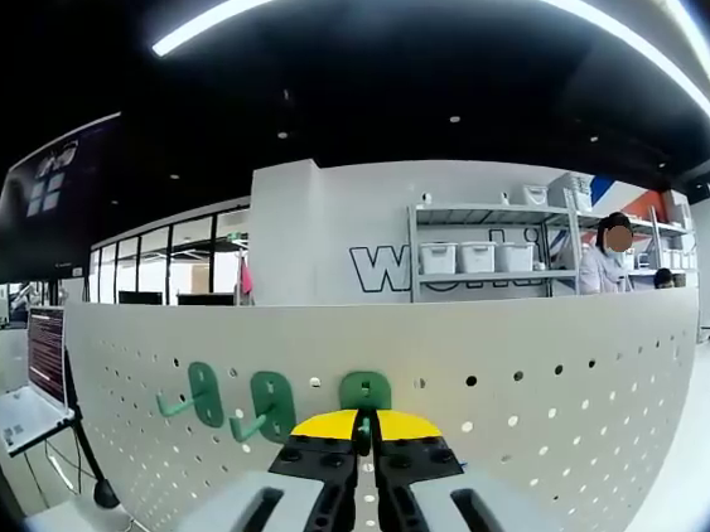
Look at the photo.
What's the range from the camera to the spot at (x=476, y=174)? Answer in a sentence. It's about 253 centimetres away.
So how far away from us is the spot at (x=558, y=285) in this picture? Answer in a sentence. The camera is 219 centimetres from the spot at (x=558, y=285).
Tell me how far into the scene the spot at (x=502, y=163) sits, measured from the camera. Answer in a sentence. The camera is 252 centimetres from the spot at (x=502, y=163).
400 centimetres: is the spot at (x=428, y=226) farther than that from the camera? Reply YES or NO. NO.
Judge whether the spot at (x=230, y=362) lies more than 6 centimetres away from the camera. Reply YES or NO. YES.
Could you tell me how far apart the spot at (x=230, y=362) and the spot at (x=401, y=197) really are? Tell me briefly. Around 267 centimetres, point to point.
